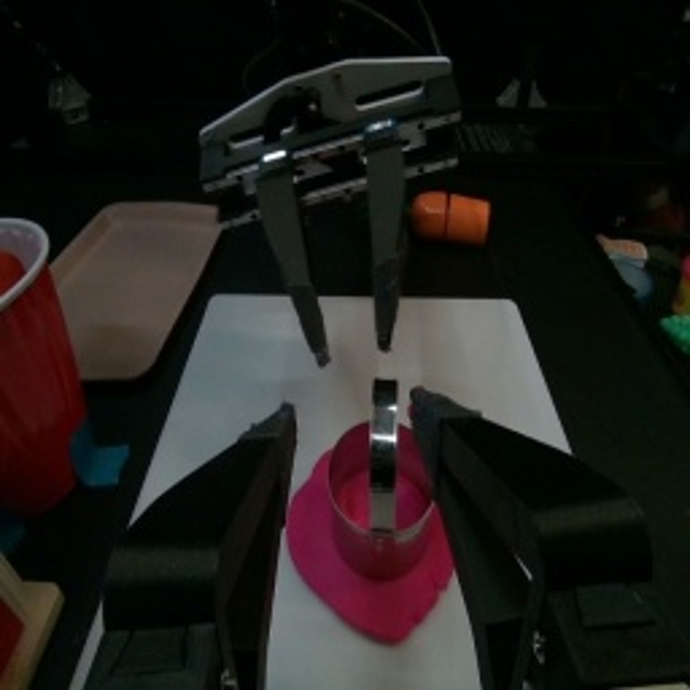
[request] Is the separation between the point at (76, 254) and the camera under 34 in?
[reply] yes
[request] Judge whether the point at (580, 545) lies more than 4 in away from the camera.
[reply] no
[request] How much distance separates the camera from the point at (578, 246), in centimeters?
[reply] ~41.2 cm
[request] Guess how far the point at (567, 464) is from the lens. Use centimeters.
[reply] ~8.7 cm
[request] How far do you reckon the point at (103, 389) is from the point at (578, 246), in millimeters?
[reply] ~429 mm
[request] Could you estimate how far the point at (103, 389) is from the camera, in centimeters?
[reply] ~30.1 cm
